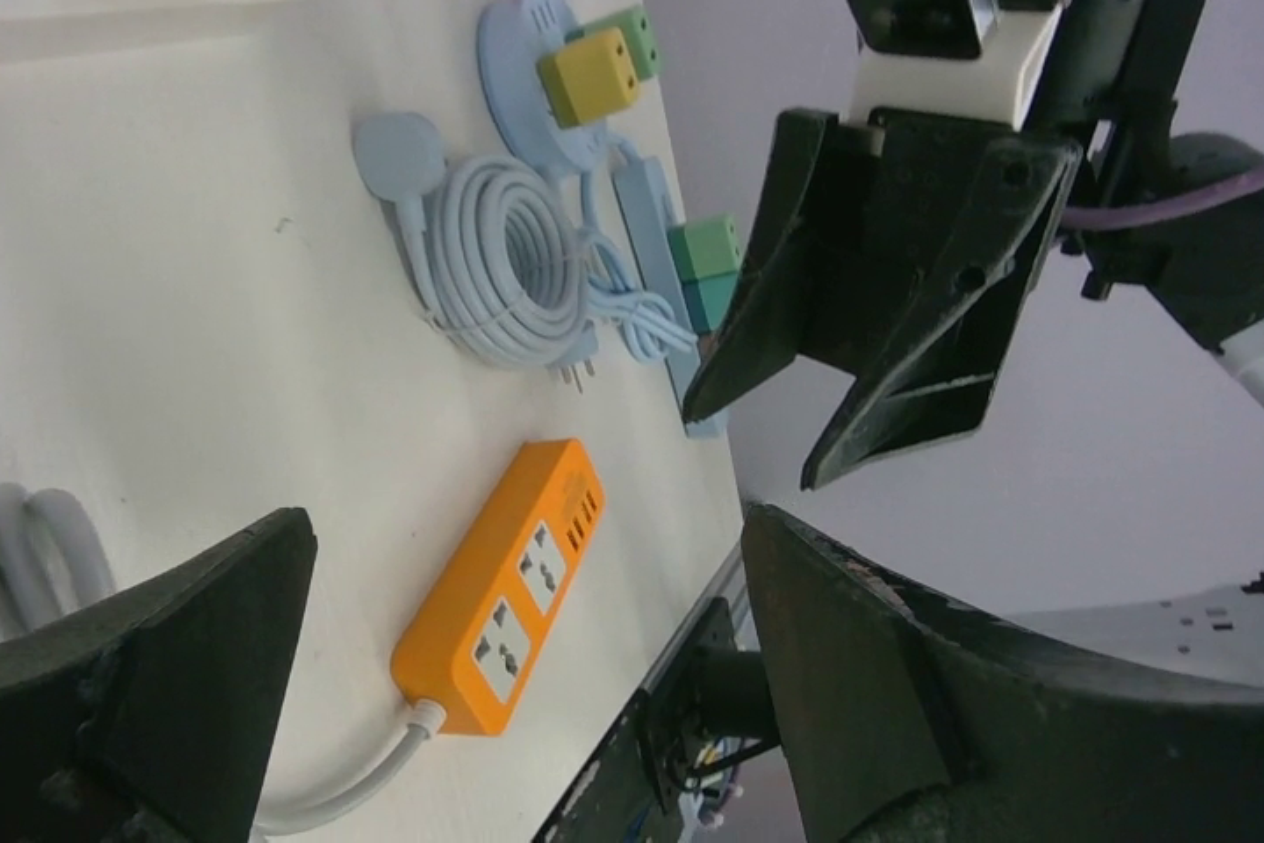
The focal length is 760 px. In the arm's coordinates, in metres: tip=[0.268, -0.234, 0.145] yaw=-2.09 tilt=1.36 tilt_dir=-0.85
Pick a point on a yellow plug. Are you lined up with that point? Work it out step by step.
Yellow plug: pixel (471, 645)
Going straight down, the gripper lands at: (133, 565)
Offset right in the image ≈ 0.128 m
Offset up in the image ≈ -0.020 m
Image right, in the arm's axes = (cos(yaw), sin(yaw)) = (cos(-2.09), sin(-2.09)) = (-0.496, -0.868)
Image up, in the arm's axes = (-sin(yaw), cos(yaw)) = (0.868, -0.496)
Move = offset right * image right + offset up * image up = 0.128 * (-0.496, -0.868) + (-0.020) * (0.868, -0.496) = (-0.081, -0.101) m
Target = tip + move = (0.268, -0.234) + (-0.081, -0.101) = (0.187, -0.335) m
Distance to move = sqrt((-0.081)^2 + (-0.101)^2) = 0.129 m
Lined up (within 0.02 m)? 0.129 >= 0.02, so no
